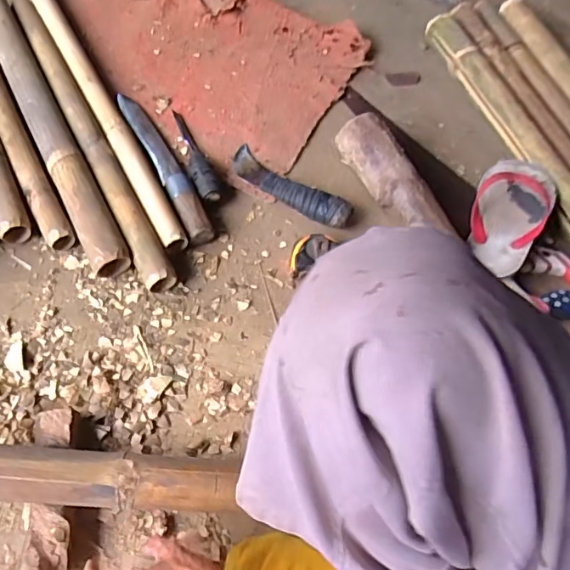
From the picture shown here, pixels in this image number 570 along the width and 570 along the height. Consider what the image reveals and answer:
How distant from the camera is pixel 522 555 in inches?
10.55

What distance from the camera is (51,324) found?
608mm

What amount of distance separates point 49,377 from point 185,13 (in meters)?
0.725

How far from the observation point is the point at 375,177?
0.749 m

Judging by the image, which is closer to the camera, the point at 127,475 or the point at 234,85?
the point at 127,475

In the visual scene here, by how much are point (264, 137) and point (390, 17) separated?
394mm

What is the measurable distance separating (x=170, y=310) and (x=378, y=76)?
0.563 metres

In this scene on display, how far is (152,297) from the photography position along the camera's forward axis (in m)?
0.651

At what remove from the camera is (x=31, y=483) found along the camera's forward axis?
17.91 inches

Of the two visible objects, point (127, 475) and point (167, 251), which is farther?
point (167, 251)

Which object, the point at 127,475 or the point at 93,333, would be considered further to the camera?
the point at 93,333

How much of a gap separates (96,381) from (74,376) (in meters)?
0.028

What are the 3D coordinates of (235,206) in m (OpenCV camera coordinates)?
(-0.077, -0.116, 0.750)

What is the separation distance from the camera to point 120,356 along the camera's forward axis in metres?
0.606

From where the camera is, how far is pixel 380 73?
36.07 inches

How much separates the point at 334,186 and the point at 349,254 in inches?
22.09

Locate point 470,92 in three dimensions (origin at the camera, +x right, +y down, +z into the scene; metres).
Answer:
(0.287, -0.311, 0.878)

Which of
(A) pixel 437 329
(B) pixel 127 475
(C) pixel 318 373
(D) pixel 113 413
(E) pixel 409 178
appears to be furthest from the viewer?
(E) pixel 409 178

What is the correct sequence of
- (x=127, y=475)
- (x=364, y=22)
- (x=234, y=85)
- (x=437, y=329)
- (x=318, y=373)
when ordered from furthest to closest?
(x=364, y=22)
(x=234, y=85)
(x=127, y=475)
(x=318, y=373)
(x=437, y=329)

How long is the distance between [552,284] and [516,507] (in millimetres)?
568

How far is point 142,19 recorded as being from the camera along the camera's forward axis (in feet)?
2.970

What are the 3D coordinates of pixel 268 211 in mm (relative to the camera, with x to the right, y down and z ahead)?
(-29, -109, 752)

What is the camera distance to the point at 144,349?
61.7 cm
